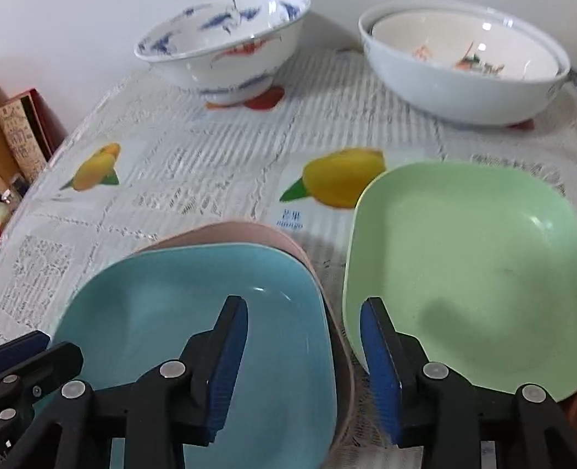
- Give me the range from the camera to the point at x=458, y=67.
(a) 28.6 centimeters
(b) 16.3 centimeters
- (a)
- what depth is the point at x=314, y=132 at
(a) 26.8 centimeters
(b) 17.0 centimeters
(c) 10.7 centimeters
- (a)
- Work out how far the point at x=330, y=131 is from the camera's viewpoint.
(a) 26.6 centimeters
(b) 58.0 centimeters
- (a)
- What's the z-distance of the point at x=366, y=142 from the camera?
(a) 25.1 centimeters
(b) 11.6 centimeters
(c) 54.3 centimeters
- (a)
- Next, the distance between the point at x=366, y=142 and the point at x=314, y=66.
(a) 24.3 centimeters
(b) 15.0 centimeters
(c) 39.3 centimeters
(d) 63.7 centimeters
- (b)
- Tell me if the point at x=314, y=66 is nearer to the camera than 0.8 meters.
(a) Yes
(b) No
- (a)
